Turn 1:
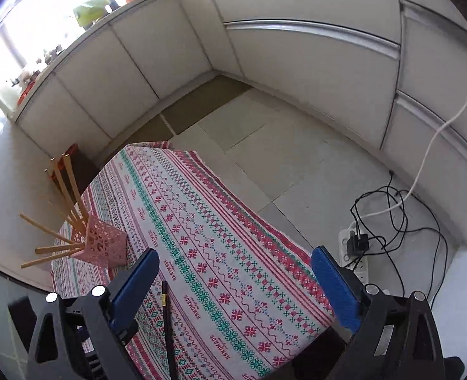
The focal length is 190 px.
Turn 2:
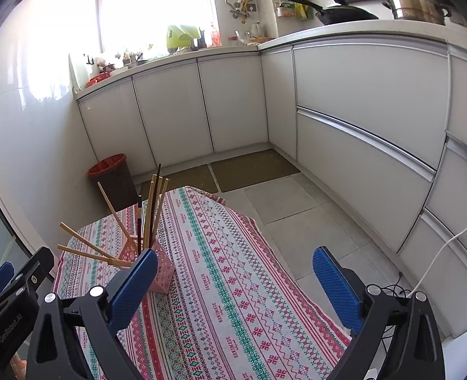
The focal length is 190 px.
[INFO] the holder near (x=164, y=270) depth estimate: 329 millimetres
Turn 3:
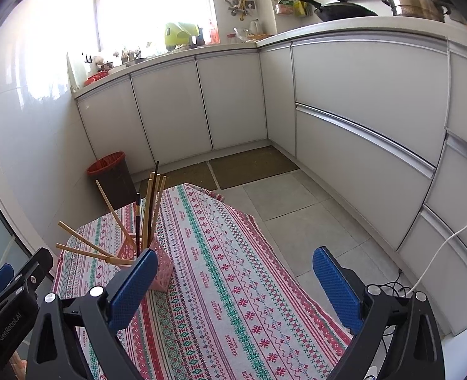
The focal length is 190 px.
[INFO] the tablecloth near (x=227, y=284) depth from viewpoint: 326 millimetres
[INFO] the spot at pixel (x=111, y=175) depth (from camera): 889 millimetres
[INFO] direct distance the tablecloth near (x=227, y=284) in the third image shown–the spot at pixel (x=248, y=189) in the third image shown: 714 millimetres
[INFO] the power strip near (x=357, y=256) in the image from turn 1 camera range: 373 millimetres
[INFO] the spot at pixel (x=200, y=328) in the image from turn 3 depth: 258 millimetres
